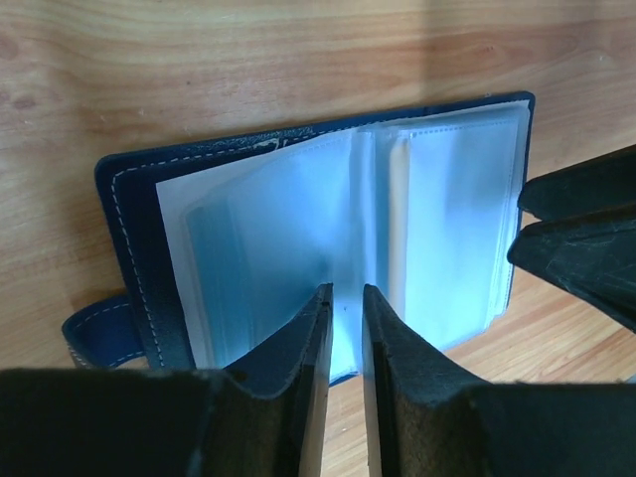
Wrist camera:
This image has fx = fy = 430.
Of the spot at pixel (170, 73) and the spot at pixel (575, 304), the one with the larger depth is the spot at pixel (575, 304).
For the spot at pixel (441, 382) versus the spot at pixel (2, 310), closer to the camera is the spot at pixel (441, 382).
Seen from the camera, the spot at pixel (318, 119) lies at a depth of 13.1 centimetres.
